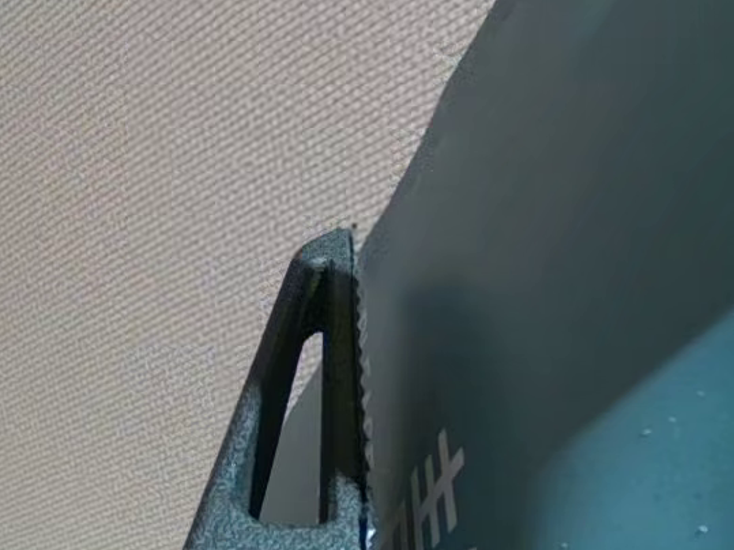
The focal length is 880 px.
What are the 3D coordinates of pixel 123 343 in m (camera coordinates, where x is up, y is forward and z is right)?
(-0.015, 0.186, -0.052)

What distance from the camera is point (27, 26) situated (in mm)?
175

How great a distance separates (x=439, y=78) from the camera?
0.149m

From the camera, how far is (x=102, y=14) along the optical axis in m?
0.169

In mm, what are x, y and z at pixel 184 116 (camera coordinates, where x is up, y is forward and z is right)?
(30, 168, -35)

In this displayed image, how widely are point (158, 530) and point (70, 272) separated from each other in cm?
6.1

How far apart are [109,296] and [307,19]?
72 millimetres

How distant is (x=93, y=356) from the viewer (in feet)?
0.621

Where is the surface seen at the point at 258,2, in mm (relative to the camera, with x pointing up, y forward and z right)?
(48, 157, -19)

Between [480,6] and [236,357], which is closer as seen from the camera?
[480,6]

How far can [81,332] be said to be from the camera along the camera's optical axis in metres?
0.189

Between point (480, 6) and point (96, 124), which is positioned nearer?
point (480, 6)

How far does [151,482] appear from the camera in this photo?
0.631 ft

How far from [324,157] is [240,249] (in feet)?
0.085

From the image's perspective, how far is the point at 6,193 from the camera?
187 mm

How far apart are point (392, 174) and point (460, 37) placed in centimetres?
2.5

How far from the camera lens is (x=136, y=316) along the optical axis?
7.20 inches

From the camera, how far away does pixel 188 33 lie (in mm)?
163

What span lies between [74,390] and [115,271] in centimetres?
3.2

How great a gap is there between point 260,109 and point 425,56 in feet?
0.106
